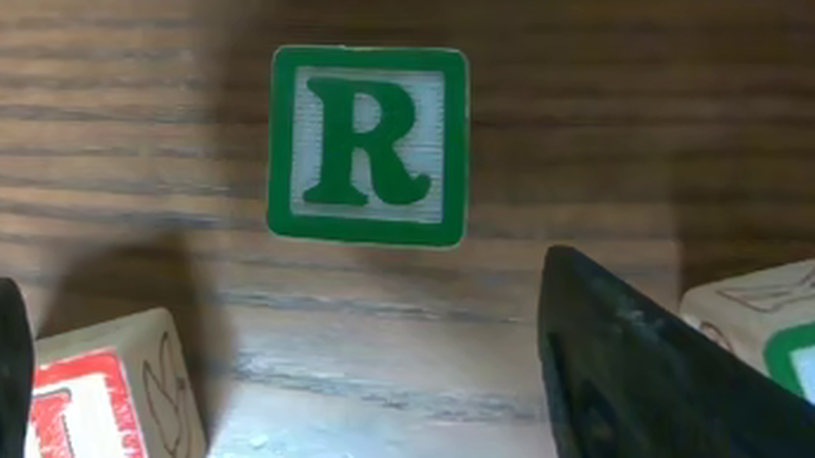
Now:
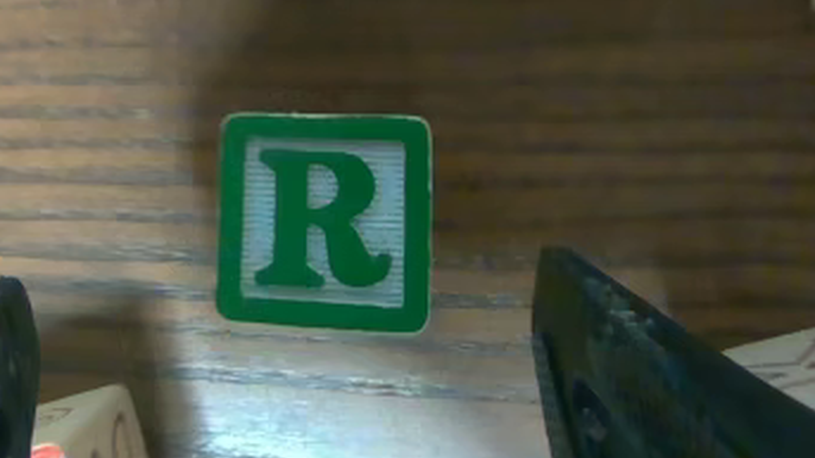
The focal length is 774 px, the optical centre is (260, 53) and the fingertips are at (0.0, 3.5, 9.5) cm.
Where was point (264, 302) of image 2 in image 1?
[312, 219]
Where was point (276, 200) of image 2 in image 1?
[324, 126]
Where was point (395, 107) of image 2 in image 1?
[433, 43]
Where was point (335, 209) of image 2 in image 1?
[378, 133]
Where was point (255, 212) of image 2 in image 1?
[304, 137]
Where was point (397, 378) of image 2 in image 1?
[426, 303]
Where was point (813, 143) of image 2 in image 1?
out of view
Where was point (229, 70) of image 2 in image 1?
[269, 14]
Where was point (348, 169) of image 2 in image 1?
[390, 98]
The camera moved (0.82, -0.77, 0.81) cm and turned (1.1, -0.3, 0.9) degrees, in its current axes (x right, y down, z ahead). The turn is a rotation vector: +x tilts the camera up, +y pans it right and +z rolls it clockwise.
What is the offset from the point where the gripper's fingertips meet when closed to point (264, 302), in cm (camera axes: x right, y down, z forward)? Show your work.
Match in image 1: (312, 219)
Lens distortion: small
Without the rotation = (312, 219) rotated by (-1.1, 0.3, -0.9) degrees = (319, 234)
Disparity in y = 234 − 302 = -68 px
Pixels from centre = 234 − 53 = 181 px
Depth = (focal length × move down − pixels from centre × move ahead) / disparity = (774 × (-0.77) − 181 × 0.81) / (-68) = (-595.98 − 146.61) / (-68) = -742.59 / (-68) = 10.9 cm
Right of the camera = (x − centre x) × depth / focal length = (264 − 260) × 10.9 / 774 = 0.1 cm
Down from the camera = (y − centre y) × depth / focal length = (302 − 53) × 10.9 / 774 = 3.5 cm
Offset = (right, down, depth) − fingertips = (0.1, 3.5, 10.9) − (0.0, 3.5, 9.5) = (0.1, 0.0, 1.4) cm
Is that point where the fingertips would close? maybe
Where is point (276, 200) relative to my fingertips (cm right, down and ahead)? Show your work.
Match in image 1: (324, 126)
Lens distortion: small
Without the rotation = (324, 126) rotated by (-1.1, 0.3, -0.9) degrees = (329, 140)
Disparity in y = 140 − 200 = -60 px
Pixels from centre = 140 − 53 = 87 px
Depth = (focal length × move down − pixels from centre × move ahead) / disparity = (774 × (-0.77) − 87 × 0.81) / (-60) = (-595.98 − 70.47) / (-60) = -666.45 / (-60) = 11.1 cm
Right of the camera = (x − centre x) × depth / focal length = (276 − 260) × 11.1 / 774 = 0.2 cm
Down from the camera = (y − centre y) × depth / focal length = (200 − 53) × 11.1 / 774 = 2.1 cm
Offset = (right, down, depth) − fingertips = (0.2, 2.1, 11.1) − (0.0, 3.5, 9.5) = (0.2, -1.4, 1.6) cm
Is that point where the fingertips would close? no
